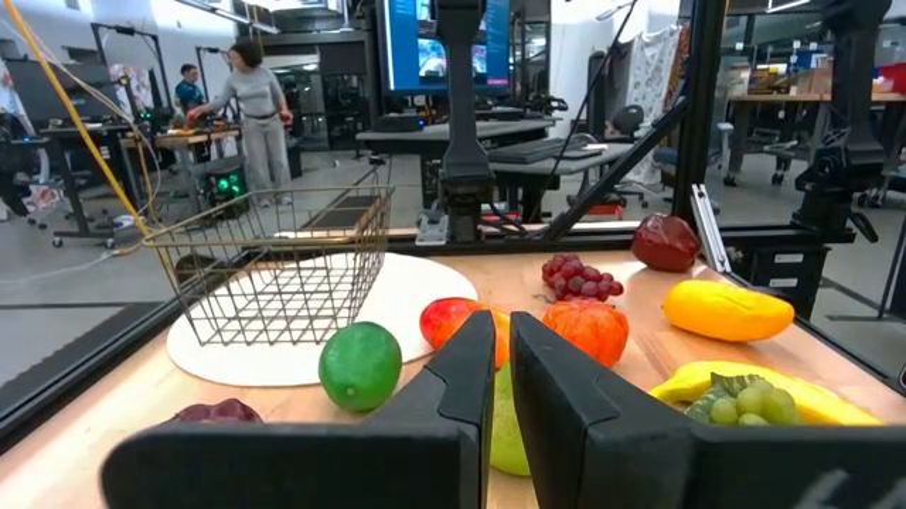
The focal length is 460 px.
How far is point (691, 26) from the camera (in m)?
0.672
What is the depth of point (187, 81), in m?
4.656
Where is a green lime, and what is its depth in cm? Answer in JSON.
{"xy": [360, 365], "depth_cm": 35.5}
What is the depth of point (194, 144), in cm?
466.2
